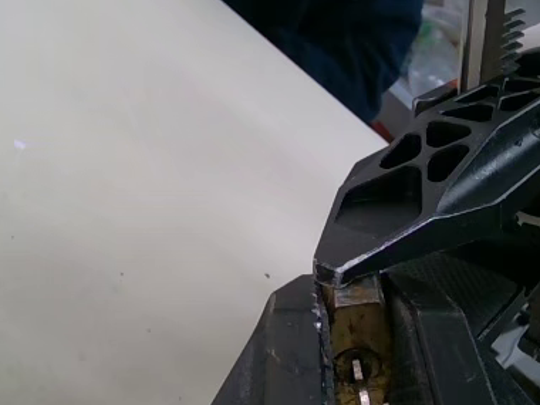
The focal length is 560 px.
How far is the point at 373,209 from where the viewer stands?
0.10m

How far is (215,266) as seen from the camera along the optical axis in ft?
0.89

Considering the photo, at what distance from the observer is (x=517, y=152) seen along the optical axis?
109mm

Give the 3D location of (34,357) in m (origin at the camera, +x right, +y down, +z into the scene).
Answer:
(-0.074, 0.049, 0.175)

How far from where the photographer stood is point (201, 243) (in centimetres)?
27.6

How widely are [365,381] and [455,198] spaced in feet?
0.11

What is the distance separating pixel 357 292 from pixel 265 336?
1.9cm

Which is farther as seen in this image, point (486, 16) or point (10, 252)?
point (10, 252)

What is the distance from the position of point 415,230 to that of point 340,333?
0.068ft

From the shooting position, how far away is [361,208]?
0.10 m

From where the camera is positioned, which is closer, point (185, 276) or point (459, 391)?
point (459, 391)

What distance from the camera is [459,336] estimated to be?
71 mm

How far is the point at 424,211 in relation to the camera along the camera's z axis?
0.09 m

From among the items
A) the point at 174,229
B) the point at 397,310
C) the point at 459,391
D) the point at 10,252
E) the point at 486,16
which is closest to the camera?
the point at 459,391

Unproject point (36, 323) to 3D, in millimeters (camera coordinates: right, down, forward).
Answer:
(-77, 40, 184)

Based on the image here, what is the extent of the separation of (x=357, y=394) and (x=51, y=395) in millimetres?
119

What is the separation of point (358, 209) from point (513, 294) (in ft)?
0.19

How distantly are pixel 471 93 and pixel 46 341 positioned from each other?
14.8 cm

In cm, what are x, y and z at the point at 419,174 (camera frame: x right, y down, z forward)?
(2.7, -0.5, 9.9)

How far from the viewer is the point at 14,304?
184mm

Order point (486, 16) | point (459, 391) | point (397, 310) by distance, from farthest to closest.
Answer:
point (486, 16), point (397, 310), point (459, 391)

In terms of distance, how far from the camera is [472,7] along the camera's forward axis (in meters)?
0.12

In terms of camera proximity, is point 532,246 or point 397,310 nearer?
point 397,310
